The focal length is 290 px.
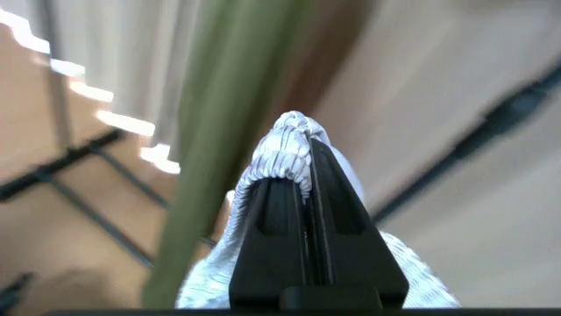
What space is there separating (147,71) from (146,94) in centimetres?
8.1

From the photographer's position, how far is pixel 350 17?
52.0 centimetres

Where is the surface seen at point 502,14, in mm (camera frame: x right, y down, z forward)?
(347, -222, 434)

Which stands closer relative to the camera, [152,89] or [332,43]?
[332,43]

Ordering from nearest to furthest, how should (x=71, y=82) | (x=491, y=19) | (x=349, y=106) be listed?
(x=491, y=19) < (x=349, y=106) < (x=71, y=82)

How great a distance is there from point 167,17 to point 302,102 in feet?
1.23

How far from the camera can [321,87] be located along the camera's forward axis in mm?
627

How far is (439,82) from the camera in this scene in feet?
1.74

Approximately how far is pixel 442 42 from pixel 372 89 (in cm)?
14.6

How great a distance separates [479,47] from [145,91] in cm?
80.0

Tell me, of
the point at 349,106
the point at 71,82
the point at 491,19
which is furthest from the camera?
the point at 71,82

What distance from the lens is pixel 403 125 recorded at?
61.0 centimetres

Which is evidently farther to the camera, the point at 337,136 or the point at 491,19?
the point at 337,136

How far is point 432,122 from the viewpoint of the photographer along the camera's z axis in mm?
580

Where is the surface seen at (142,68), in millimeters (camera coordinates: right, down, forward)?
(-365, -238, 753)

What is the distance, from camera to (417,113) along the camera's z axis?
0.58 meters

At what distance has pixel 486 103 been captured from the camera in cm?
51.8

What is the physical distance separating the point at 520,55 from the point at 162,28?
72.3 cm

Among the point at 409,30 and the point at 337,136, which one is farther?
the point at 337,136

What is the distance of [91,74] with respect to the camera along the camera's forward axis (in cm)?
89.0

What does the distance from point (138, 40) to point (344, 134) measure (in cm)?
55.5

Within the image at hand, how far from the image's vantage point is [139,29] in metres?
0.67

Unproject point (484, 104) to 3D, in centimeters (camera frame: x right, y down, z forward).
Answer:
(38.1, -9.9, 52.2)
